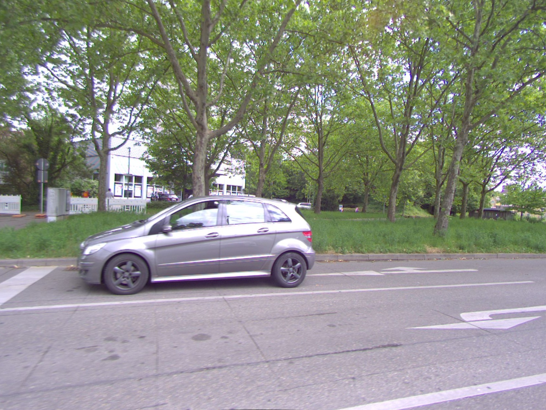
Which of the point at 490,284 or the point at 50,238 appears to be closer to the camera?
the point at 490,284

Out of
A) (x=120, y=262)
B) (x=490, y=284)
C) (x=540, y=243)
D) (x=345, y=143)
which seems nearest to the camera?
(x=120, y=262)

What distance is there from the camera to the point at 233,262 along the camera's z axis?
567cm

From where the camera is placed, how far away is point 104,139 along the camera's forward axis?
1719 centimetres

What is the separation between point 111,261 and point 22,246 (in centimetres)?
385

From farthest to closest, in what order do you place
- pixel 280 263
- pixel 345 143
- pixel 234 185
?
pixel 234 185 > pixel 345 143 > pixel 280 263

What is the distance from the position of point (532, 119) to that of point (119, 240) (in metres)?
33.7

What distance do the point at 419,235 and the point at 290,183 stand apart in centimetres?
6178

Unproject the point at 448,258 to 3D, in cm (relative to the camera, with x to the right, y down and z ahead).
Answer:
(520, 152, 1014)

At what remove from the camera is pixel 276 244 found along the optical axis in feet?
19.5

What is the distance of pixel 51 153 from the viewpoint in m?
22.0

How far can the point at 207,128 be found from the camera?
984 cm

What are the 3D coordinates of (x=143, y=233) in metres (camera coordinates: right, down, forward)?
(-2.06, 0.44, 5.25)

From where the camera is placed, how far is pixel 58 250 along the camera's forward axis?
7430mm

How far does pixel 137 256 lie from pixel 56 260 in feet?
9.70

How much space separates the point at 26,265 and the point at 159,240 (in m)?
3.60

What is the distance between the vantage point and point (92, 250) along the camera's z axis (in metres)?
4.98

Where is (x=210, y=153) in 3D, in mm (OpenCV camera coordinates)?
(-5027, -3978, 26949)

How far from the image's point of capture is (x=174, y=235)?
535 cm

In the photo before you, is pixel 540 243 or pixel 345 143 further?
pixel 345 143

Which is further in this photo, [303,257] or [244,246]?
[303,257]

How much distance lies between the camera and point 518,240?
42.5 ft

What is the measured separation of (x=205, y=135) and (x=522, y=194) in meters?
53.5
